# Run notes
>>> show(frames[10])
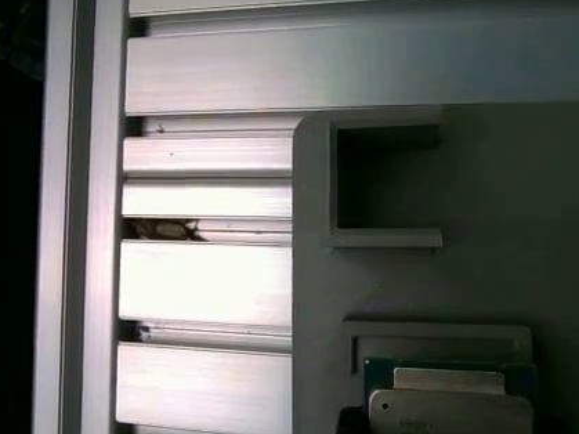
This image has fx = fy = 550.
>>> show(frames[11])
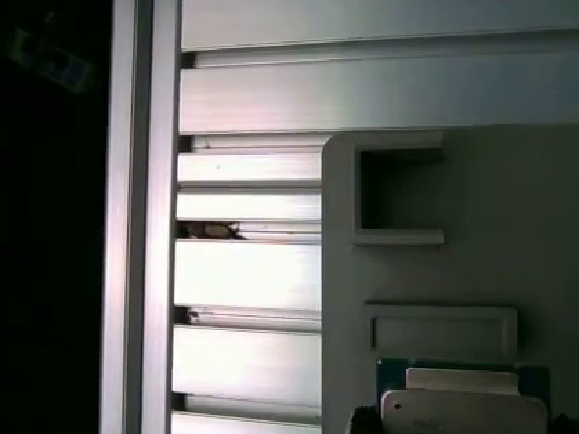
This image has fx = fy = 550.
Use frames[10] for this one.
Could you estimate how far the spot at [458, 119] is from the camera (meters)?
0.18
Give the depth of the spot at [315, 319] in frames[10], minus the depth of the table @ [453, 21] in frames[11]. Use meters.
-0.04
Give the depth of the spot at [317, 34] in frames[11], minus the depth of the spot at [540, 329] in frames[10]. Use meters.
0.06
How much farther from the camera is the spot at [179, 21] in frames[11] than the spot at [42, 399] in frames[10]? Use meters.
0.04
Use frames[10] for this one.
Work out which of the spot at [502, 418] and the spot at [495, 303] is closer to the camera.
spot at [502, 418]
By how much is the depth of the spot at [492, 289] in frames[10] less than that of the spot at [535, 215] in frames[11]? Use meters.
0.04
